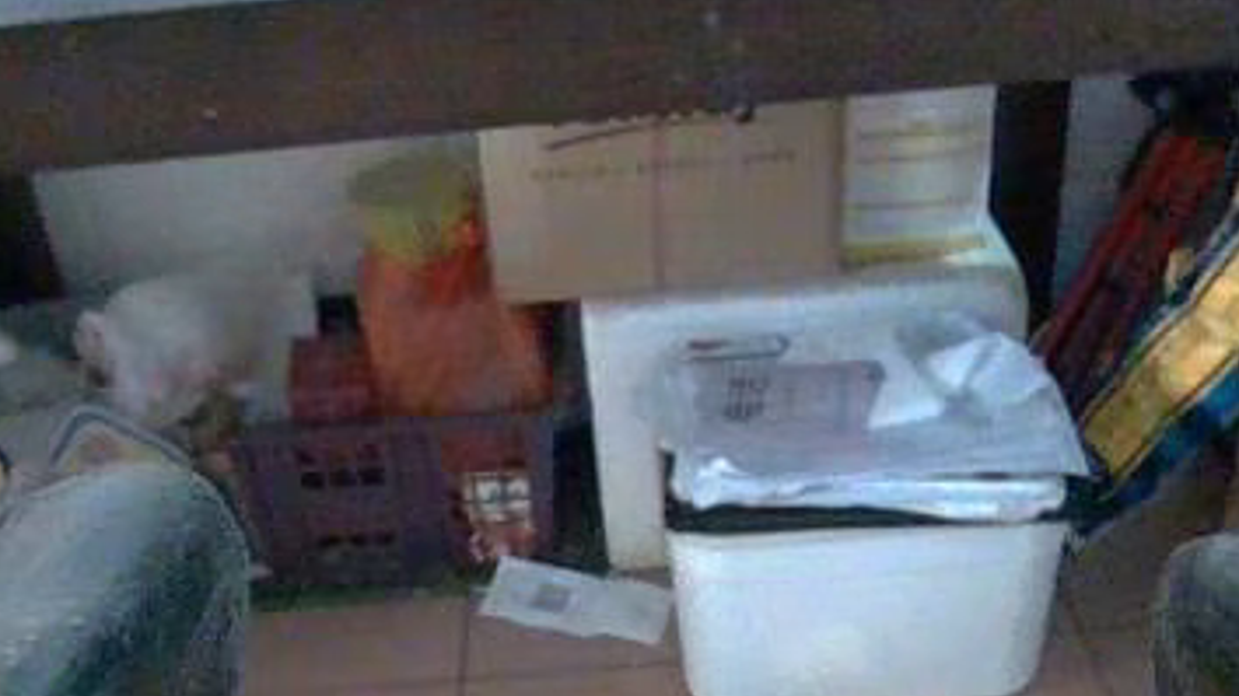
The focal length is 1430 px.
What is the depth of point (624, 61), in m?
0.654
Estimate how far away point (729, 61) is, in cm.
65.5
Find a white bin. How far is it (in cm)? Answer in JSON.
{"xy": [901, 613], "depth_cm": 109.4}
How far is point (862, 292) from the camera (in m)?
1.179
